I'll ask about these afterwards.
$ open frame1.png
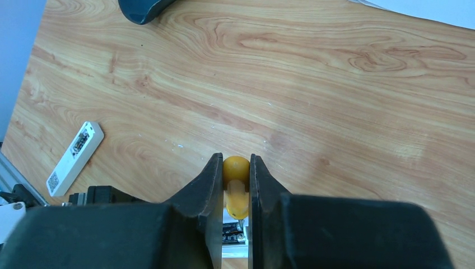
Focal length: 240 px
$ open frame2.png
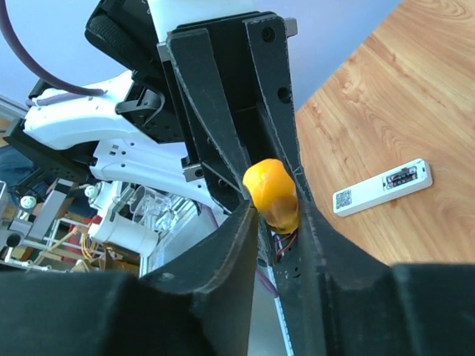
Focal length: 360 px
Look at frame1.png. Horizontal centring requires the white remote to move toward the right.
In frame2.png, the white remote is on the right.
